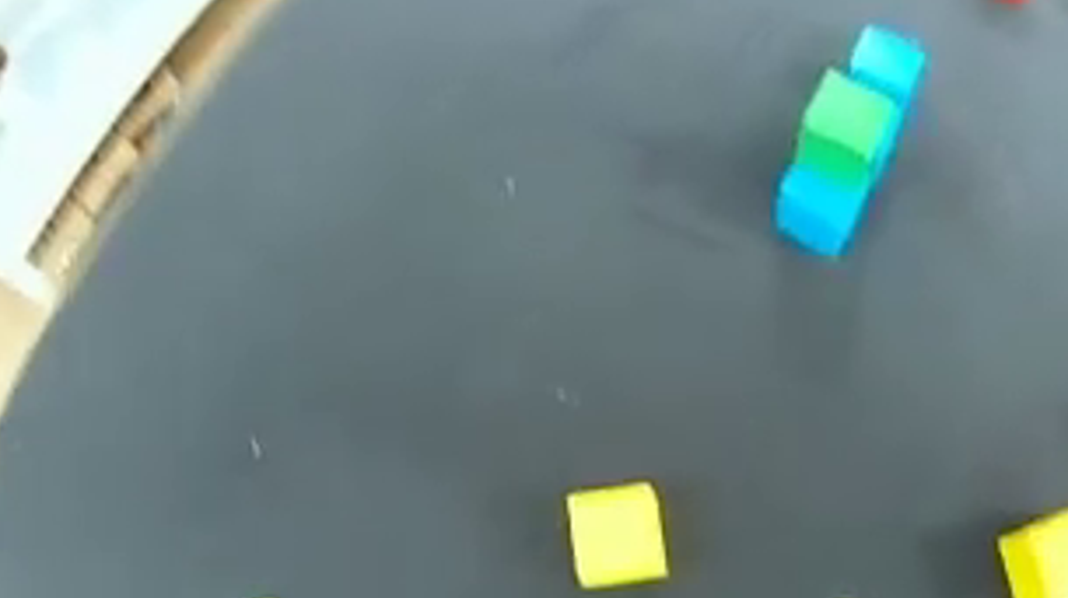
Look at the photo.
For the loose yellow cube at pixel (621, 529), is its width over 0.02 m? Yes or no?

yes

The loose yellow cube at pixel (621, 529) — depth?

0.253 m or so.

